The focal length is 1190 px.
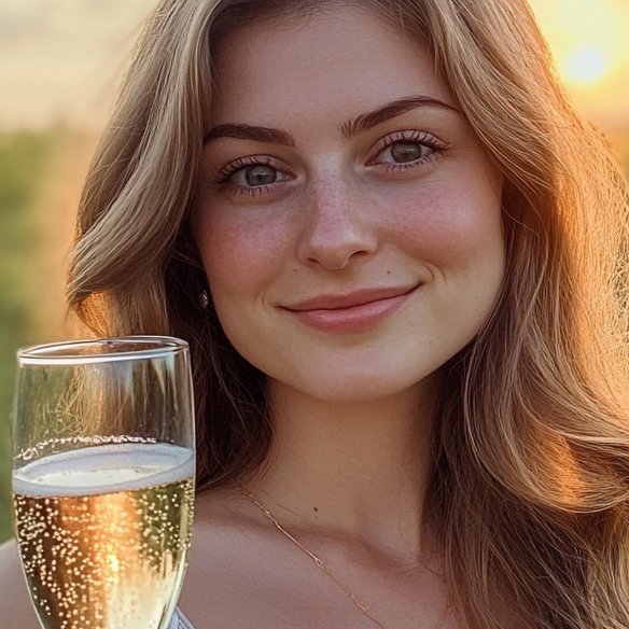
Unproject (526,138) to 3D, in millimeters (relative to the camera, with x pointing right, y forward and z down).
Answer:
(401, 2239, -333)

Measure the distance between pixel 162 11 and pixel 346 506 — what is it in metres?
1.05

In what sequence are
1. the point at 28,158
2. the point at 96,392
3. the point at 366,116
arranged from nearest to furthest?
the point at 96,392 < the point at 366,116 < the point at 28,158

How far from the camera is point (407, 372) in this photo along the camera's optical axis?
83.2 inches

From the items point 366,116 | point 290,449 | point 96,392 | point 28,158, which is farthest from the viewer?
point 28,158

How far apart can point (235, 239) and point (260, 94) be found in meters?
0.26

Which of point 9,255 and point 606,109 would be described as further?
point 9,255

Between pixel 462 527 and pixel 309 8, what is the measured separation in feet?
3.54

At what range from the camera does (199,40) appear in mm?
2119

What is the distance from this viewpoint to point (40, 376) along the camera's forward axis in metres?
1.25

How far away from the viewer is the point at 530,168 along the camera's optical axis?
2.27 m

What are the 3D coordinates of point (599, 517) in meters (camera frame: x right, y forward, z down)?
(0.59, 2.47, 0.42)

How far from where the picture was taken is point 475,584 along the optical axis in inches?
92.4

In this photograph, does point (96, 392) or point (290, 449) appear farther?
point (290, 449)

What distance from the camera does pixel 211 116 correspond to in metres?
2.16

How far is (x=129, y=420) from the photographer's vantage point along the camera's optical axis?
1.26 m

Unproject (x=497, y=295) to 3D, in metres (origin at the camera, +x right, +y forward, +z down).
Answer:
(0.37, 2.43, -0.04)

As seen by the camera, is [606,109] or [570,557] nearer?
[570,557]

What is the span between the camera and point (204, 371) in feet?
8.36

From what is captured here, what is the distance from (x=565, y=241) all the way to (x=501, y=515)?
58cm

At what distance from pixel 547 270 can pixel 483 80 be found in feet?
1.66

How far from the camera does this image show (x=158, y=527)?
50.7 inches

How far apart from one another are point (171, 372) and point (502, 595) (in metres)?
1.31
